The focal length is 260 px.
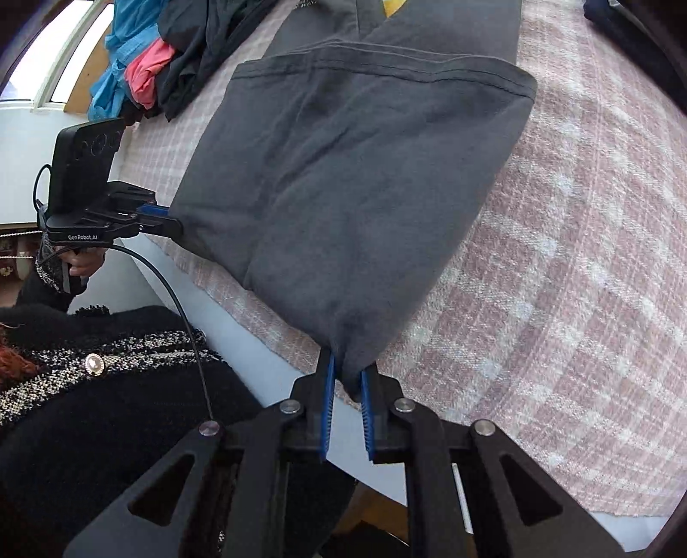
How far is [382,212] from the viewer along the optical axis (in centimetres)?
13.1

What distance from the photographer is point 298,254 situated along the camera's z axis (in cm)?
15.4

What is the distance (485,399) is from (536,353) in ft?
0.133

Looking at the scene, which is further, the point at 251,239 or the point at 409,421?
the point at 251,239

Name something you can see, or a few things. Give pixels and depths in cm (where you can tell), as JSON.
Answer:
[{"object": "grey garment", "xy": [352, 180], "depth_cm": 14.1}, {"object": "cover", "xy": [579, 266]}]

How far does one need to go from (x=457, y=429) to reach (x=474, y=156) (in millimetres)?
125

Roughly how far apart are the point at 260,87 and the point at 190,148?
147mm

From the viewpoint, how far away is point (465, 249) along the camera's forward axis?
13.2 centimetres

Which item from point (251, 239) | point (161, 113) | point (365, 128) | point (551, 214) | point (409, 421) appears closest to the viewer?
point (409, 421)

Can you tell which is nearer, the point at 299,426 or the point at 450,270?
the point at 299,426

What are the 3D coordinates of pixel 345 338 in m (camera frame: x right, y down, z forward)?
(0.000, 0.025, 0.127)

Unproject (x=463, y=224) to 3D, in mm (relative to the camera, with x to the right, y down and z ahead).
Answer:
(59, -31, 121)

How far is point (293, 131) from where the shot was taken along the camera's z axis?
161 millimetres

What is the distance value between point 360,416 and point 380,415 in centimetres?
10.7

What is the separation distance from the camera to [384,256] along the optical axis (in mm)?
127

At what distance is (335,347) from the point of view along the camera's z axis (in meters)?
0.129

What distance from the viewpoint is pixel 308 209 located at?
15.3 cm

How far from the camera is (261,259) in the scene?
0.168m
